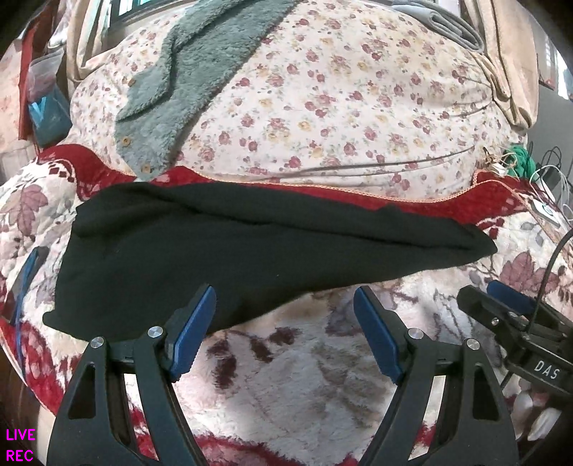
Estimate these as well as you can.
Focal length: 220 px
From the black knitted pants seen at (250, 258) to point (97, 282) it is 0.181 m.
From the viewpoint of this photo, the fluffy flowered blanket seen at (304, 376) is 0.142 m away.
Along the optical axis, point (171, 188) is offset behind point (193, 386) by 0.160 m.
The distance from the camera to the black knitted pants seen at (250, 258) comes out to 0.223 m.
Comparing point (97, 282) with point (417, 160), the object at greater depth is point (417, 160).
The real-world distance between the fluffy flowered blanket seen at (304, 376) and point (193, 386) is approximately 0.087 m.
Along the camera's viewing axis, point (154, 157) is 0.422 m out.
